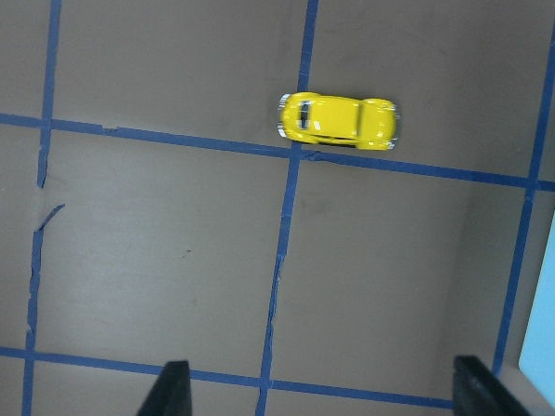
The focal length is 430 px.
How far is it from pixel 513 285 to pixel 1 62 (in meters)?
0.557

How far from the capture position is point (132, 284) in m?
0.447

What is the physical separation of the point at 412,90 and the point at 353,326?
0.245m

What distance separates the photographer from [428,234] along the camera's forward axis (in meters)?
0.435

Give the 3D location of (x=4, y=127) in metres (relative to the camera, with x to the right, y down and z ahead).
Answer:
(-0.270, -0.080, 0.433)

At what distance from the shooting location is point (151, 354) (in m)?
0.454

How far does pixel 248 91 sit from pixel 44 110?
0.201m

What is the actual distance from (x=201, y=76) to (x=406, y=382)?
377 millimetres

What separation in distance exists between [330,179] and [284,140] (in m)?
0.059

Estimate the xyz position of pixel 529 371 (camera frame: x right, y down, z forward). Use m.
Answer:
(0.251, 0.163, 0.423)

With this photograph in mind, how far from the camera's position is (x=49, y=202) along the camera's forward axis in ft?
1.442

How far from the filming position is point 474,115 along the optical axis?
42.2 centimetres

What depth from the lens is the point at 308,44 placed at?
0.420 m

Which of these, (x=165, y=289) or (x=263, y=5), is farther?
(x=165, y=289)

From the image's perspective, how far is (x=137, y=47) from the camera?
422 millimetres

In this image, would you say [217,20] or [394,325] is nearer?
[217,20]

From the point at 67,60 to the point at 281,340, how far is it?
0.351 m

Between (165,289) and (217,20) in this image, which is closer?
(217,20)

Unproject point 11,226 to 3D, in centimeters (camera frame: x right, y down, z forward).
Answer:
(-26.9, 1.9, 44.3)

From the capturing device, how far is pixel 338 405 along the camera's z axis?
1.495 feet

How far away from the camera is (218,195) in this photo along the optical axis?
0.436 meters
